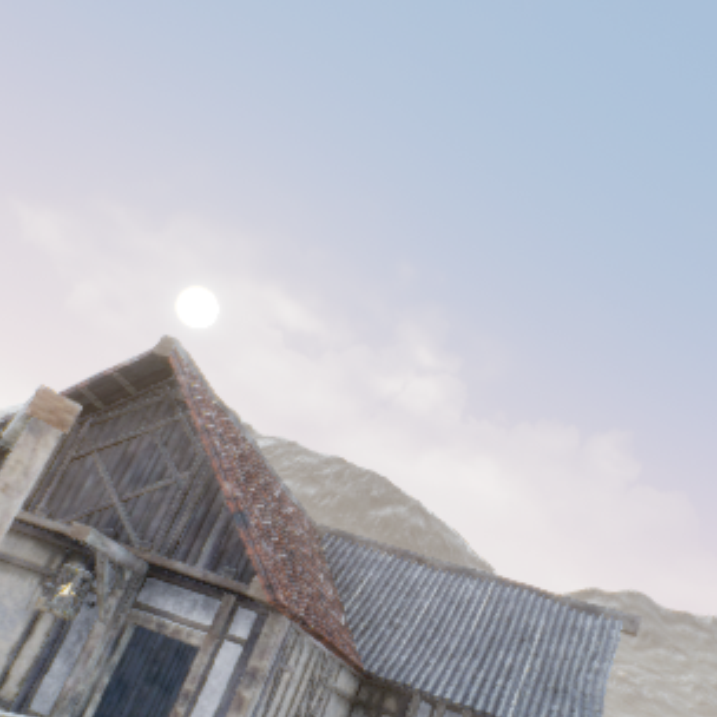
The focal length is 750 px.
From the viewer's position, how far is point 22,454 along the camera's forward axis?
451cm

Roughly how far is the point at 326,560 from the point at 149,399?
6633mm

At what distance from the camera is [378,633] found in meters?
14.4

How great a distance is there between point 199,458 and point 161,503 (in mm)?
819

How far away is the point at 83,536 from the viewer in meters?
9.20

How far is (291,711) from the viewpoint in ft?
35.2

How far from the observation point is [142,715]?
14987mm

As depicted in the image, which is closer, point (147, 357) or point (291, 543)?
point (147, 357)

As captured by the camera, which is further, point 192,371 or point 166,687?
point 166,687

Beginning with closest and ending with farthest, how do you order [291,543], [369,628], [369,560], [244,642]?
[244,642], [291,543], [369,628], [369,560]

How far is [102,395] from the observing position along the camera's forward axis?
1164 cm

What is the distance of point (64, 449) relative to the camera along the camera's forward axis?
38.2 ft

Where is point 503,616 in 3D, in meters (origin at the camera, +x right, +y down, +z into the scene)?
(3.06, 5.53, 15.02)

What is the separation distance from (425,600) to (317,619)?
5.06 m

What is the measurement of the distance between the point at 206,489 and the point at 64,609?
259cm

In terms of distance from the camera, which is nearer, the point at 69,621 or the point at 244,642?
the point at 244,642

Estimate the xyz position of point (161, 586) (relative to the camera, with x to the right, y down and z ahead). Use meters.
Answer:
(-2.72, 3.24, 10.39)

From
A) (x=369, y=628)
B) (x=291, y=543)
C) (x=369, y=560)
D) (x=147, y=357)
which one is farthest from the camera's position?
(x=369, y=560)

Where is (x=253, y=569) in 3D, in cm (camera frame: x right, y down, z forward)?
(-140, 291, 996)

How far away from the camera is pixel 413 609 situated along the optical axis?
15123 mm

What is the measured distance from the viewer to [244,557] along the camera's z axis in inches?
397

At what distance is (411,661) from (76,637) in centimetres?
627

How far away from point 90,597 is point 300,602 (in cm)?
290
